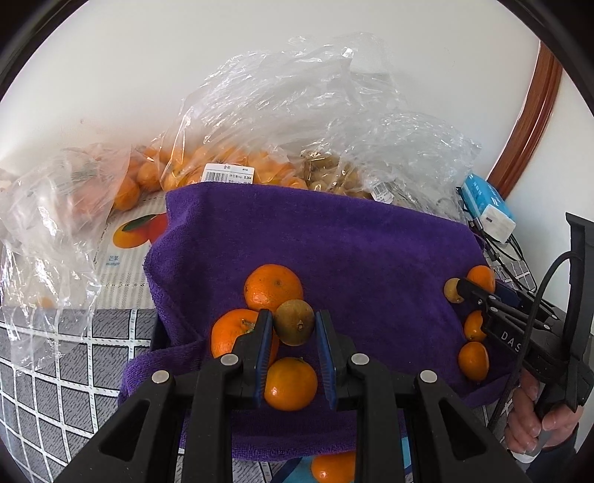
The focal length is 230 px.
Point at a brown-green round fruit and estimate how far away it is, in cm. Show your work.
Position in the image: (293, 317)
Edge pixels: (294, 299), (294, 346)
Apparent size = 346 − 299 = 47 px
Actual size ≈ 2.5 cm
Depth = focal length × actual size ÷ apparent size = 230 × 2.5 ÷ 47 = 12.2 cm
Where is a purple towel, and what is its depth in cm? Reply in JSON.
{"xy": [370, 262], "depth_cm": 21.3}
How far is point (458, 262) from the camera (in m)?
0.235
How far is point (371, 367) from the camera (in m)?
0.071
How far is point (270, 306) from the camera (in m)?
0.142
